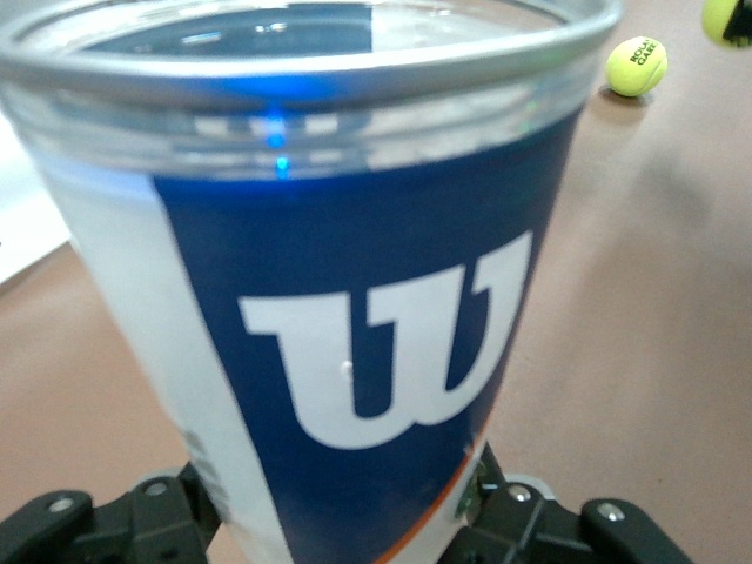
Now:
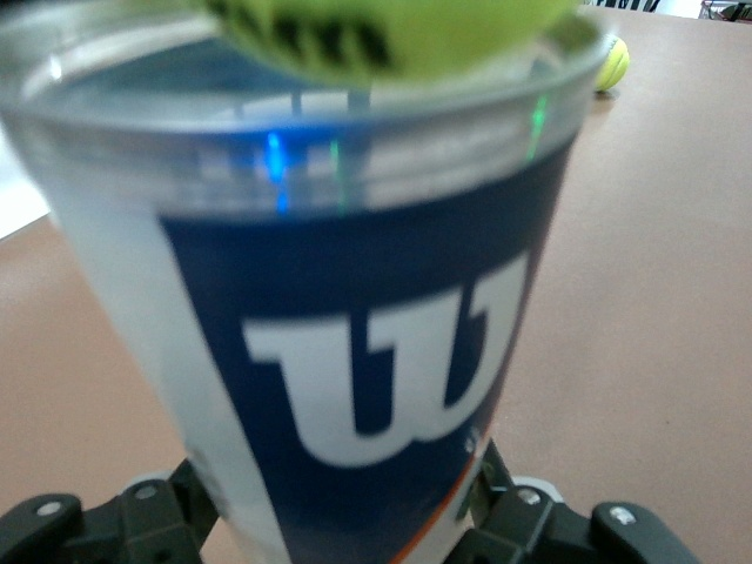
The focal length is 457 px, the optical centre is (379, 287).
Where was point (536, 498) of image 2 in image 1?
on the gripper
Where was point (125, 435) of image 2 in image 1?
[170, 467]
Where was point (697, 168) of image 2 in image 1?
[723, 196]
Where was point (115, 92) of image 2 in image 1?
hidden
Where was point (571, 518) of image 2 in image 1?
on the gripper
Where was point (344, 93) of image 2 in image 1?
hidden
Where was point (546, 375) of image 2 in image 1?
[551, 425]
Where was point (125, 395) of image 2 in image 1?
[168, 427]
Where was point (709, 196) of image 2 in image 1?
[731, 231]
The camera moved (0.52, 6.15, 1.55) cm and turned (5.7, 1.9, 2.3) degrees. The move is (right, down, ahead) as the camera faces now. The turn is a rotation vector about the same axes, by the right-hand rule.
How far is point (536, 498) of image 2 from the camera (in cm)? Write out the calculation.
In image 1: it moves with the camera, so can't triangulate
Depth by eye: about 10.8 cm
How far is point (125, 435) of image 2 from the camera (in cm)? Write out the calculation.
In image 1: (170, 467)
Lens distortion: small
With the camera's turn undone = (170, 467) rotated by (-5.7, -1.9, -2.3) degrees = (150, 535)
Disparity in y = 535 - 435 = 100 px
Pixels from centre = 535 - 287 = 248 px
Depth = (focal length * move down - pixels from centre * move ahead) / disparity = (457 * 6.15 - 248 * 1.55) / 100 = (2810.55 - 384.4) / 100 = 2426.15 / 100 = 24.3 cm
